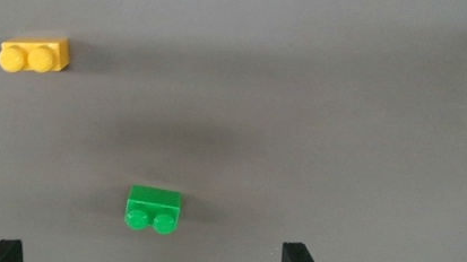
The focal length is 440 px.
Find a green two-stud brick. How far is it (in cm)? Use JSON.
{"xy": [154, 208], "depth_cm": 52.0}
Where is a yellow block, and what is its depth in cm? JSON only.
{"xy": [34, 55], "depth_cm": 45.9}
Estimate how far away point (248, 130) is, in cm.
53.3
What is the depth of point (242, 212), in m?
0.564
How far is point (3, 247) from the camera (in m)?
0.146
